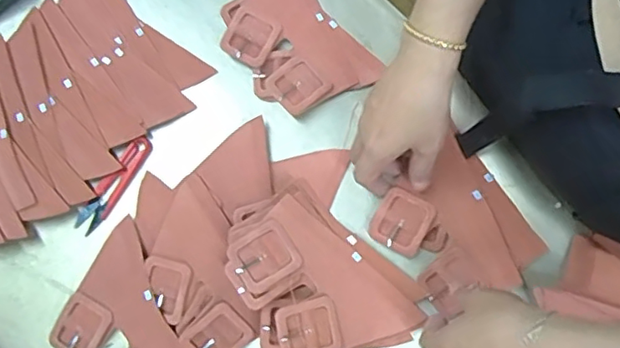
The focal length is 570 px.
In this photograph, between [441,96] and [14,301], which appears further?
[14,301]

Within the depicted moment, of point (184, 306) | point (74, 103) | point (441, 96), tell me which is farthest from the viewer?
point (74, 103)

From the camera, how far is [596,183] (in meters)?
0.379

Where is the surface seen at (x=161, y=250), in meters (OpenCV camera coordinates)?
(-0.128, 0.066, 0.487)

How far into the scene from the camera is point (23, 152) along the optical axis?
503 mm

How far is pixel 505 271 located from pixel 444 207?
0.075 m

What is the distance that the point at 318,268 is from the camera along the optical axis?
473 millimetres

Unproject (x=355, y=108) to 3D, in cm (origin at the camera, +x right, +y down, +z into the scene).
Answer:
(4.3, -6.2, 53.8)

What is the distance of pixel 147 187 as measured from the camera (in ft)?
1.697

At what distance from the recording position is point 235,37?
1.761 feet

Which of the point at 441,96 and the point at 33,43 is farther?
the point at 33,43

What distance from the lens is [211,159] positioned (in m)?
0.519

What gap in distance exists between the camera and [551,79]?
1.189 ft

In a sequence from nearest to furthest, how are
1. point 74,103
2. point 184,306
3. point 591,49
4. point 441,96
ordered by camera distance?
point 591,49, point 441,96, point 184,306, point 74,103

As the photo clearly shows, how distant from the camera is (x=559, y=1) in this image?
370 mm

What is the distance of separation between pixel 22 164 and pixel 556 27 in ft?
1.466

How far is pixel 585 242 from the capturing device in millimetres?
488

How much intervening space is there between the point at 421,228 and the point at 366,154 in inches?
3.57

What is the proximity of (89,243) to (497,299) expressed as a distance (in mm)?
357

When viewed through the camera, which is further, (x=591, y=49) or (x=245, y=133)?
(x=245, y=133)

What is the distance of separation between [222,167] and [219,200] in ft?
0.101

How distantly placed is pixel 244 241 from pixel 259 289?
0.040 metres

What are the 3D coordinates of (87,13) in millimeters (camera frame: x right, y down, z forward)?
(-219, -157, 552)
